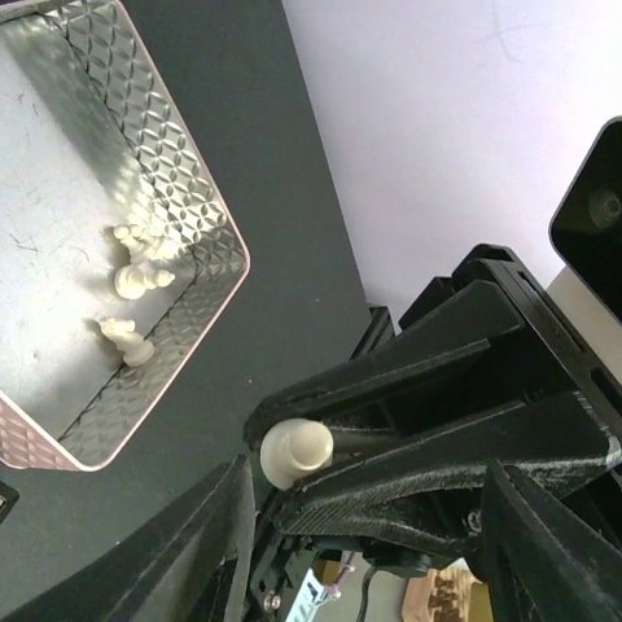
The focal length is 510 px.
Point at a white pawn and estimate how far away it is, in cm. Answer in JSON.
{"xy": [138, 350], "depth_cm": 28.3}
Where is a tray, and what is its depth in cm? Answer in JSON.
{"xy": [71, 145], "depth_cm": 27.1}
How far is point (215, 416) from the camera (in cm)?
36.9
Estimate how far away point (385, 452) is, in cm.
10.8
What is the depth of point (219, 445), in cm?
37.1
